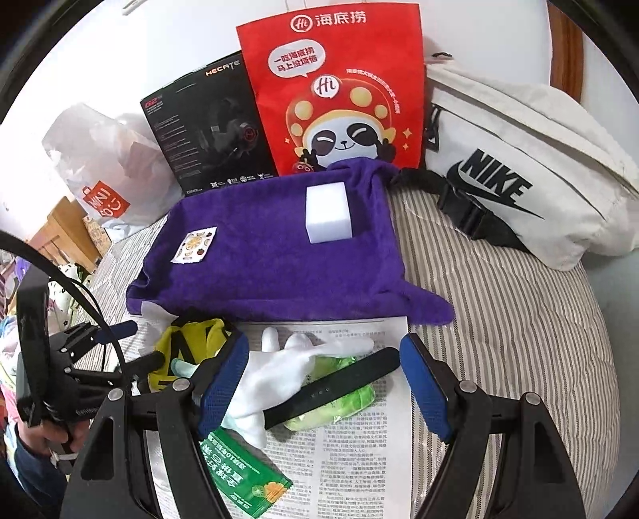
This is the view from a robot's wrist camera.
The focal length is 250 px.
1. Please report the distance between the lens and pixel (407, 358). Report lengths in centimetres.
Close to 10.5 centimetres.
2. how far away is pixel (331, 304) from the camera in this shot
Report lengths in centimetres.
Roughly 20.5 centimetres.
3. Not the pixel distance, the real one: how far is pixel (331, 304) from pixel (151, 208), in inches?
My estimate is 16.6 inches.
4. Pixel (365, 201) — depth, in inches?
Close to 12.3 inches.
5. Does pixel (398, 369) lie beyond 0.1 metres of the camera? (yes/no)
Yes
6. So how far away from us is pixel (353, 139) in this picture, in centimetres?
The depth is 30.6 centimetres.
